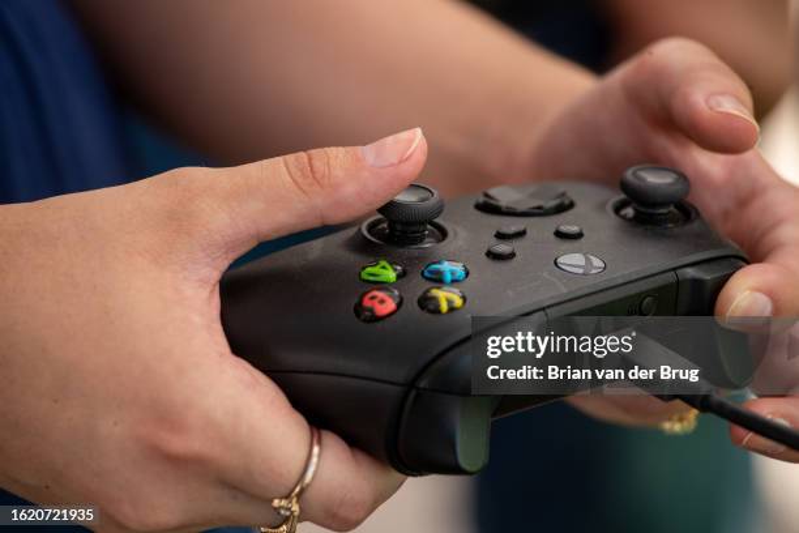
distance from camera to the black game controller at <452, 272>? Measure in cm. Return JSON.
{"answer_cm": 41.9}
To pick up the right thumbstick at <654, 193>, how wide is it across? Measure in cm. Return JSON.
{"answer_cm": 1.7}
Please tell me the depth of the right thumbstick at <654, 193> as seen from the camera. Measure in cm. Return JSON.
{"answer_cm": 45.6}
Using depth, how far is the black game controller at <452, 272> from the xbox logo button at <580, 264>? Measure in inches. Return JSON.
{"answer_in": 1.4}
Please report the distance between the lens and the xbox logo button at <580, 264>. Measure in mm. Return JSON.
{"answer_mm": 427}
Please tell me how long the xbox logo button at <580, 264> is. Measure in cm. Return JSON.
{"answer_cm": 1.3}
